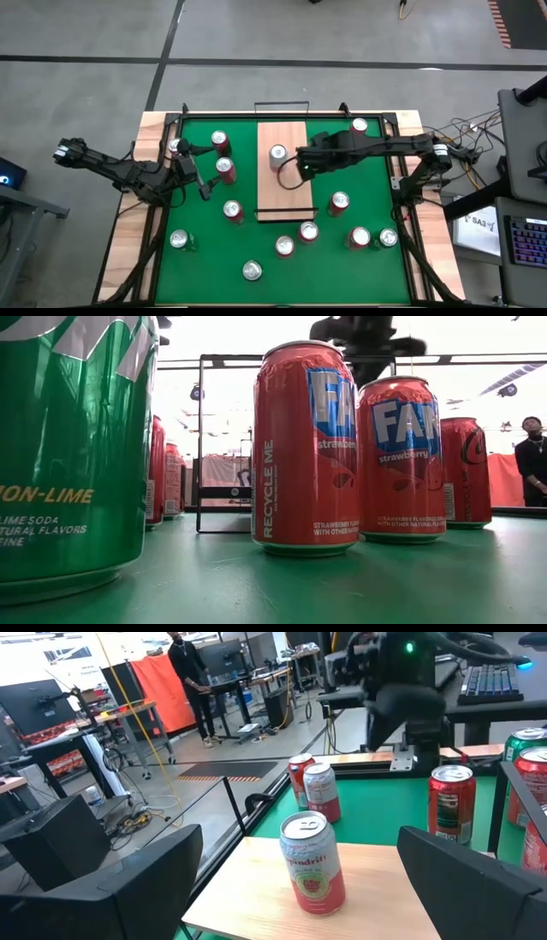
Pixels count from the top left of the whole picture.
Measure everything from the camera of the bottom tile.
[INFO] the can at column 312, row 863 along-axis offset from the fingertips: 7 in
[INFO] tool-frame up/down offset to the can at column 312, row 863: Down 5 in
